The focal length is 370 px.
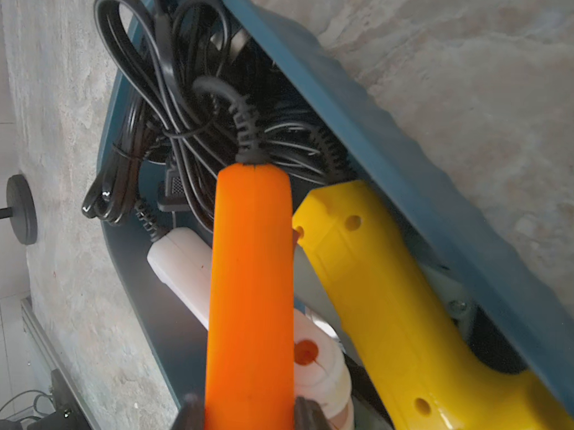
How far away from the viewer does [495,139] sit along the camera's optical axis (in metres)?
0.139

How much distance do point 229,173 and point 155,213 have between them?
10.6 centimetres

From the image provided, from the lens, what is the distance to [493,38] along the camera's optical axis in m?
0.134

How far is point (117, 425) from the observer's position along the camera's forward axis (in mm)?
472

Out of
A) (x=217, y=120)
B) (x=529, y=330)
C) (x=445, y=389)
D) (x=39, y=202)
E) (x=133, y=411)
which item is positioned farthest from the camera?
(x=39, y=202)

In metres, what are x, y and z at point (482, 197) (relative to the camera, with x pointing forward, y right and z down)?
(0.146, 0.071, -0.006)

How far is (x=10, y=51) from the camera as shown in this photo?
52.7 centimetres

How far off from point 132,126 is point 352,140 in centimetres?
11.0

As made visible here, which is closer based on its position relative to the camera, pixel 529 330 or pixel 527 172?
pixel 529 330

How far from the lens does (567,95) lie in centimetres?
12.5

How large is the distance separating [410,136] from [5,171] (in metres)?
0.790

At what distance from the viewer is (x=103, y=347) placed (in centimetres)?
46.2

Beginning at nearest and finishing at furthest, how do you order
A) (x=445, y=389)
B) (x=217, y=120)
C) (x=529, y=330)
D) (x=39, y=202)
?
1. (x=529, y=330)
2. (x=445, y=389)
3. (x=217, y=120)
4. (x=39, y=202)

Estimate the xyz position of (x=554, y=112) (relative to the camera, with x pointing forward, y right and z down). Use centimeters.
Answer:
(12.8, 8.4, -3.1)

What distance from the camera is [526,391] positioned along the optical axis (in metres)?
0.106

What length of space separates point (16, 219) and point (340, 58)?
0.687 metres

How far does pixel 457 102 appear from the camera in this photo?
145 millimetres

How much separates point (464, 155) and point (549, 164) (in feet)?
0.082

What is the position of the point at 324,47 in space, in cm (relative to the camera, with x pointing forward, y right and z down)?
(17.3, 1.6, -7.2)

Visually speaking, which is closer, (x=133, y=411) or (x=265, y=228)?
(x=265, y=228)

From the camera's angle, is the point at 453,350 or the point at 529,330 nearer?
the point at 529,330

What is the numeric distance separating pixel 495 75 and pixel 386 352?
0.314 feet

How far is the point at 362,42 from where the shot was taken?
0.163m
